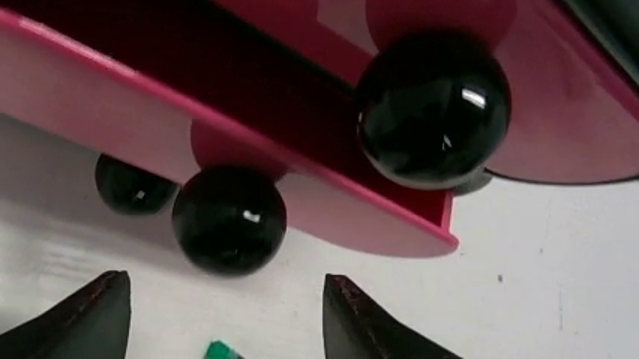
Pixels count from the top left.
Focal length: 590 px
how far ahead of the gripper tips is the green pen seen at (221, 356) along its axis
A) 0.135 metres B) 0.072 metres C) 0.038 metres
C)
